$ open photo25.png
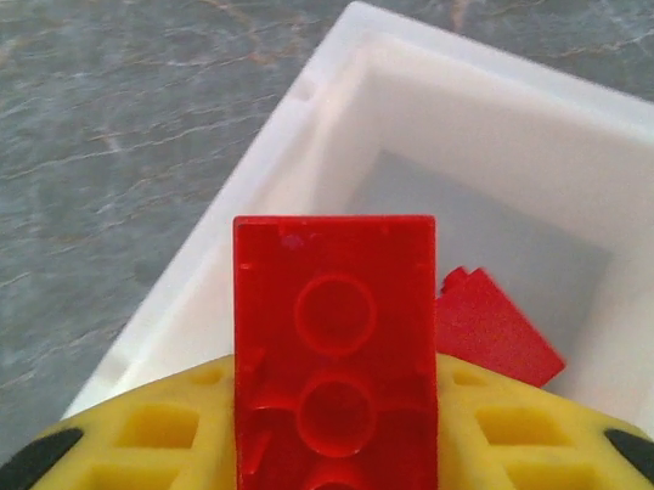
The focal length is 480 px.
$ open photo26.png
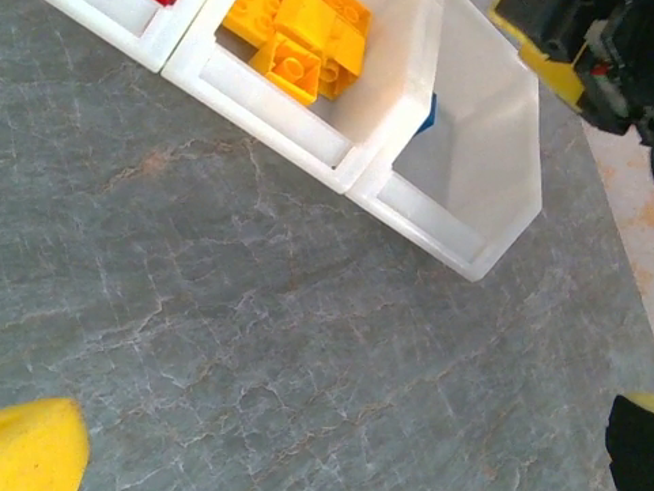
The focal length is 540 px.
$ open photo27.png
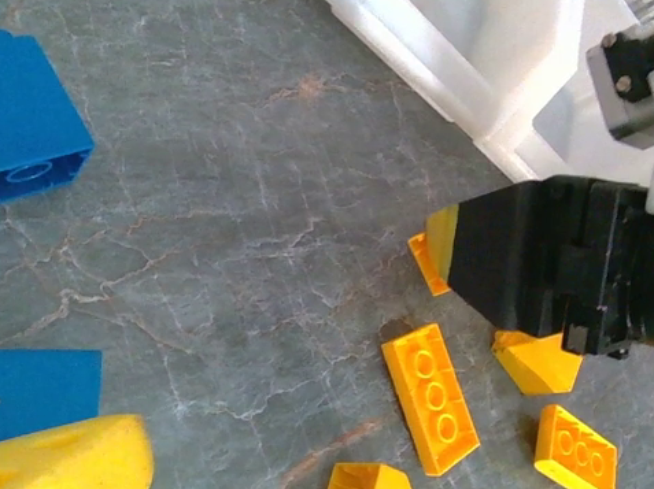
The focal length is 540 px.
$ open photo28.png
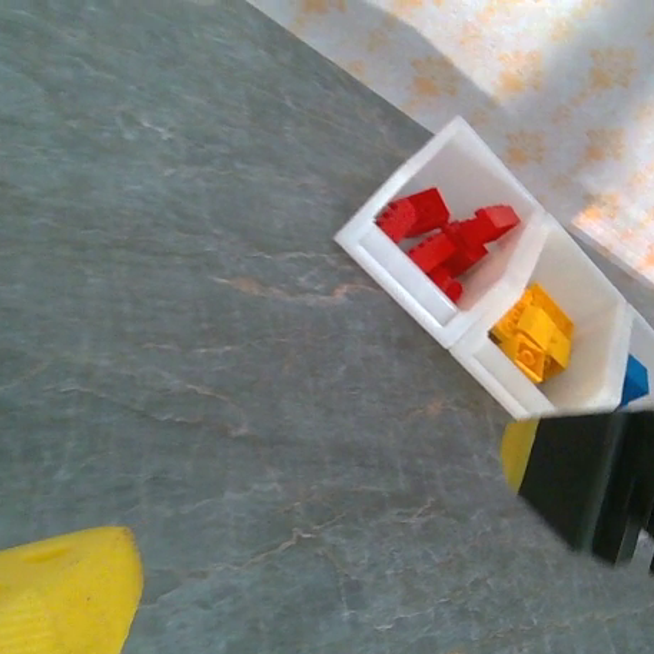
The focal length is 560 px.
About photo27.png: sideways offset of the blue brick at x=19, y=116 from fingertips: left: 11 cm
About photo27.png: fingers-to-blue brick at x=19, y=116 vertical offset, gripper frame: up: 4 cm
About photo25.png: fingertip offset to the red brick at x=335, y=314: left: 0 cm, up: 3 cm, back: 1 cm
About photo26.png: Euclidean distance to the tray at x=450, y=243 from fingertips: 27 cm
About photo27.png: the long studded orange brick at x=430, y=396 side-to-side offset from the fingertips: right: 1 cm
